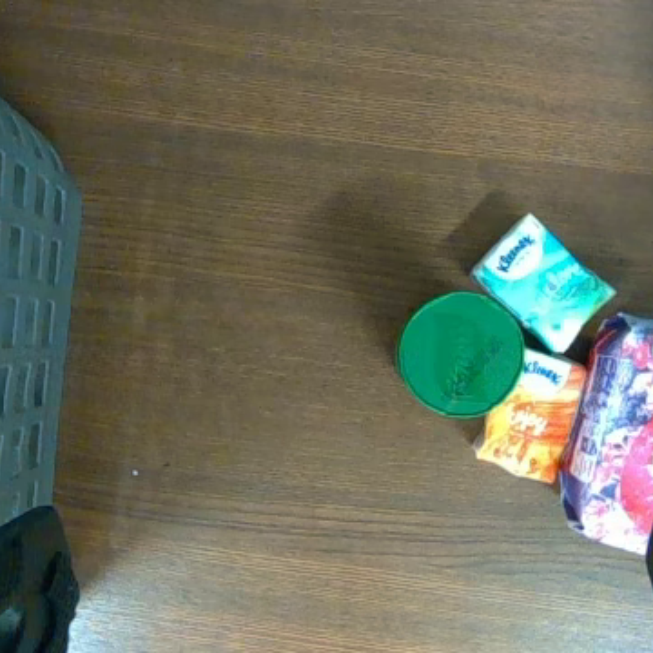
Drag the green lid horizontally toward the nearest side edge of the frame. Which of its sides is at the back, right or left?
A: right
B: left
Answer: B
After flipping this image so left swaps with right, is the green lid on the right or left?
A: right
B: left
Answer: B
